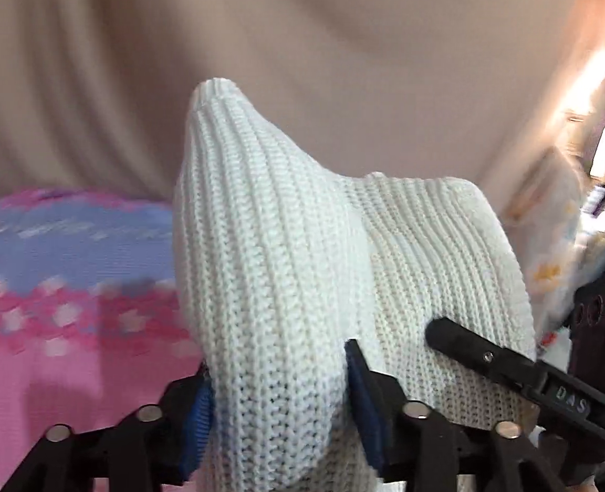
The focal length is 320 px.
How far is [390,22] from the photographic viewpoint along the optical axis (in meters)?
0.427

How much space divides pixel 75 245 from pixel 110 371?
0.779 ft

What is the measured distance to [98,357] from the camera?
0.348m

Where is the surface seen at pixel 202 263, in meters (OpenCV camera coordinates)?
(-0.035, 0.006, 0.109)

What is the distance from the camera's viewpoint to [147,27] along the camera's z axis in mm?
351

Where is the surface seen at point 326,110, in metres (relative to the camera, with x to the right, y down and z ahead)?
(0.045, -0.240, 0.535)

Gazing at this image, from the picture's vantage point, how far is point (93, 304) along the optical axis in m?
0.398

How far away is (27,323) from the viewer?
31.6 centimetres

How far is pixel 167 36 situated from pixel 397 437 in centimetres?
52.4

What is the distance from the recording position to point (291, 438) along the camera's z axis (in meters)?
0.090

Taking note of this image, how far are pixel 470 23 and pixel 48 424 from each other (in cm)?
89.8

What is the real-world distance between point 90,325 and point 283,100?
46.6cm

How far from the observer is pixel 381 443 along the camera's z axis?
0.227ft

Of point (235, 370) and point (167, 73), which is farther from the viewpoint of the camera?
point (167, 73)

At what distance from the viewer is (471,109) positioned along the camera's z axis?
0.582m

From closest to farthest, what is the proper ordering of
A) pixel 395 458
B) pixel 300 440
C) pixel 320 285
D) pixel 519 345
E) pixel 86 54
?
1. pixel 395 458
2. pixel 300 440
3. pixel 320 285
4. pixel 519 345
5. pixel 86 54

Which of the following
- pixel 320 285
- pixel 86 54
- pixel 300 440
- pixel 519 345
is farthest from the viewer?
pixel 86 54

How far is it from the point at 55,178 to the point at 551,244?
1204 millimetres

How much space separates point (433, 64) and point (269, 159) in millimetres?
544

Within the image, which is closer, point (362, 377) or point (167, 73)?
point (362, 377)

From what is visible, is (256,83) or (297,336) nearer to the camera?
(297,336)

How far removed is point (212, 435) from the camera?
0.090 m

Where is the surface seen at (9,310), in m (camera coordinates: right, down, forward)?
(-0.417, 0.084, 0.310)
